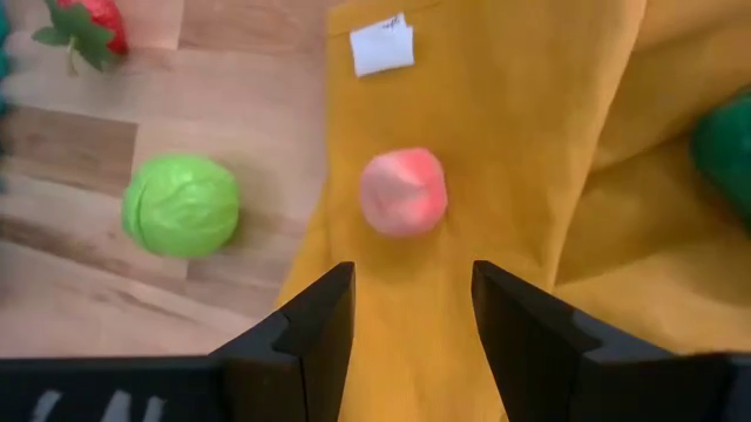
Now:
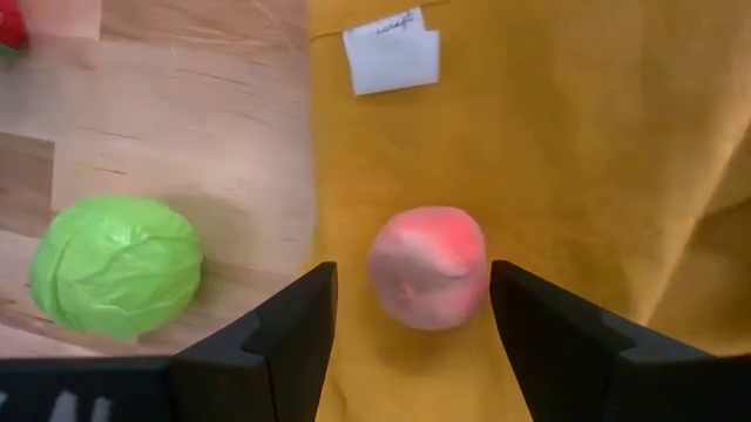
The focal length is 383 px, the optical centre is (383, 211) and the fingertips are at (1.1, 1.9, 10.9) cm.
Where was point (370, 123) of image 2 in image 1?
[367, 96]
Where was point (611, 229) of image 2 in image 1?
[533, 162]
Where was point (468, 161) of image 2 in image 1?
[435, 120]
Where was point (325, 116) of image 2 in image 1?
[335, 93]
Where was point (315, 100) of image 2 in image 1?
[328, 82]
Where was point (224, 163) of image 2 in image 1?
[260, 135]
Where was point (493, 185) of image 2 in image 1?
[451, 136]
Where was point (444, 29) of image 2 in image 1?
[417, 27]
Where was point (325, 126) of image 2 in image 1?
[335, 99]
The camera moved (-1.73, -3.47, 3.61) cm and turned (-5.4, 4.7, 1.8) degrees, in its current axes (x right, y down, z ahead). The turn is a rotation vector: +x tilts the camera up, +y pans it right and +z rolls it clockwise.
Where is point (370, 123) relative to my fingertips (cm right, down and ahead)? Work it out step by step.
In image 1: (367, 96)
Lens distortion: small
With the camera's turn undone = (367, 96) rotated by (5.4, -4.7, -1.8) degrees = (330, 55)
Shift in y = 55 − 123 = -68 px
Pixels from centre = 55 − 211 = -156 px
Depth = (focal length × move down − pixels from centre × move ahead) ÷ shift = (383 × (-3.47) − (-156) × 3.61) ÷ (-68) = (-1329.01 − (-563.16)) ÷ (-68) = -765.85 ÷ (-68) = 11.3 cm
Right of the camera = (x − centre x) × depth ÷ focal length = (370 − 383) × 11.3 ÷ 383 = -0.4 cm
Down from the camera = (y − centre y) × depth ÷ focal length = (123 − 211) × 11.3 ÷ 383 = -2.6 cm
Offset = (right, down, depth) − fingertips = (-0.4, -2.6, 11.3) − (1.1, 1.9, 10.9) = (-1.5, -4.5, 0.4) cm
Is that point where the fingertips would close? no
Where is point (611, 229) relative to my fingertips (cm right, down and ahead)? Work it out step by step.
In image 1: (533, 162)
Lens distortion: small
With the camera's turn undone = (533, 162) rotated by (5.4, -4.7, -1.8) degrees = (498, 122)
Shift in x = 498 − 611 = -113 px
Pixels from centre = 498 − 383 = 115 px
Depth = (focal length × move right − pixels from centre × move ahead) ÷ shift = (383 × (-1.73) − 115 × 3.61) ÷ (-113) = (-662.59 − 415.15) ÷ (-113) = -1077.74 ÷ (-113) = 9.5 cm
Right of the camera = (x − centre x) × depth ÷ focal length = (611 − 383) × 9.5 ÷ 383 = 5.7 cm
Down from the camera = (y − centre y) × depth ÷ focal length = (229 − 211) × 9.5 ÷ 383 = 0.4 cm
Offset = (right, down, depth) − fingertips = (5.7, 0.4, 9.5) − (1.1, 1.9, 10.9) = (4.6, -1.5, -1.4) cm
Is that point where the fingertips would close? no
